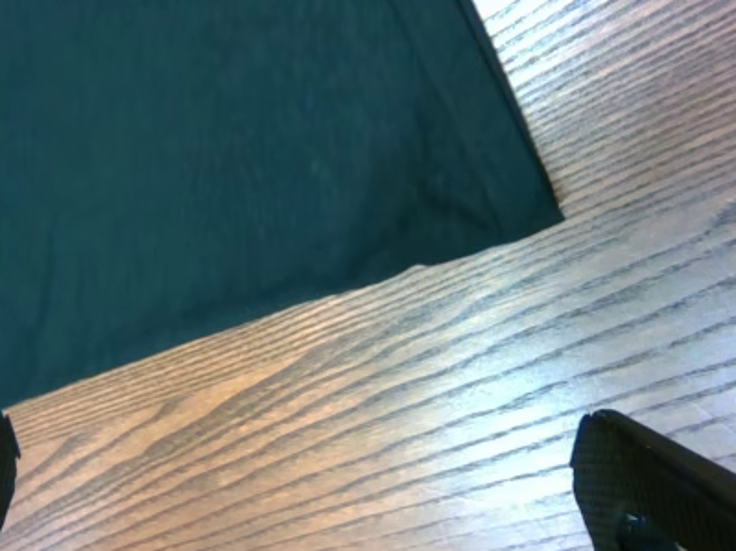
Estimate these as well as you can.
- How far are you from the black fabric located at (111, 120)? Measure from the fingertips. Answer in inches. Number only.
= 7.2
